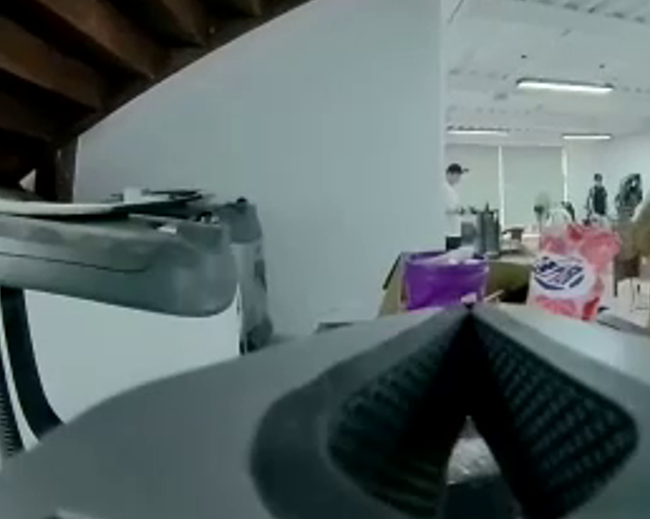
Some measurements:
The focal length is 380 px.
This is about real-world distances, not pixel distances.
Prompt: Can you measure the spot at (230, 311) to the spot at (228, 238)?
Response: 0.5 ft

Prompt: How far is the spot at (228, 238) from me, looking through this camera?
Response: 2.6 ft

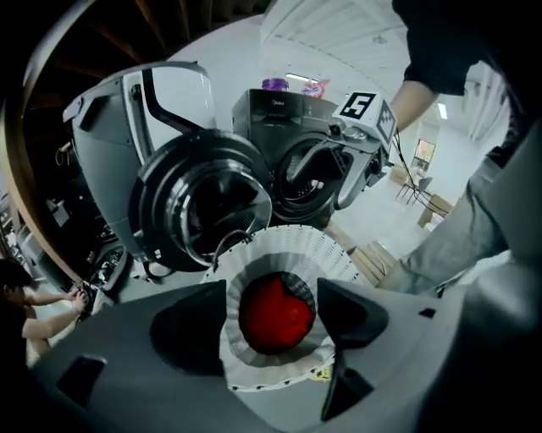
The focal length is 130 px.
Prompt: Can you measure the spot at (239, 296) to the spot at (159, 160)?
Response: 1.7 ft

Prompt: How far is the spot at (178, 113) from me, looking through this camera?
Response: 1.1 ft

